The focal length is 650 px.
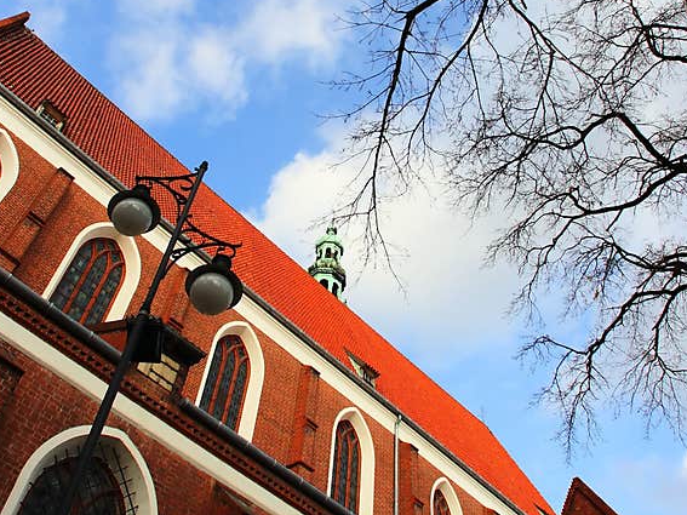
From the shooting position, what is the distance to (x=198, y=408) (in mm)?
10186

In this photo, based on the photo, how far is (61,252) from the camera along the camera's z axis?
11573 mm

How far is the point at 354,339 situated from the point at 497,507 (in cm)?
662

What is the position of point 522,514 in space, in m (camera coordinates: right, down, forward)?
(5.57, 7.97, 20.69)

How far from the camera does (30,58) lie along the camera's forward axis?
1597 centimetres

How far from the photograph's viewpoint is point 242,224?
20688 mm

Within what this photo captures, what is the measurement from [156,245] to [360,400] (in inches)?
268

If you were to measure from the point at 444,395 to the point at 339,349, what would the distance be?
28.8 feet

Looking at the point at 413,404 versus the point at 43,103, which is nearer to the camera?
the point at 43,103

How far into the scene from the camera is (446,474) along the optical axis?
1881cm

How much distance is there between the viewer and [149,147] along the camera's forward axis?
61.1ft

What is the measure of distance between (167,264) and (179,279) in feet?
27.4

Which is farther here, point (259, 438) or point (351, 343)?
point (351, 343)

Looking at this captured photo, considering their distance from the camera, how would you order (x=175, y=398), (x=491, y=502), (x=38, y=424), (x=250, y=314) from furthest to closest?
1. (x=491, y=502)
2. (x=250, y=314)
3. (x=175, y=398)
4. (x=38, y=424)

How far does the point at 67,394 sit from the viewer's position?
895 centimetres

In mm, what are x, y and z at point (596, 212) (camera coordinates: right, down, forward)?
(2997, -535, 7702)

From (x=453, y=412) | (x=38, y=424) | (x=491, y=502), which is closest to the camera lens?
(x=38, y=424)

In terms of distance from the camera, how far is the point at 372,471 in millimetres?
16198

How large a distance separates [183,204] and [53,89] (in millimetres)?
11205

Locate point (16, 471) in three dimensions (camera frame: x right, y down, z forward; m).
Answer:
(-3.94, 2.57, 7.97)

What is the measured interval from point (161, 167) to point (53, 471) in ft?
35.0

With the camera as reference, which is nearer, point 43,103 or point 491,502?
point 43,103

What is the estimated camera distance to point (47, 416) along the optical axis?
859 cm
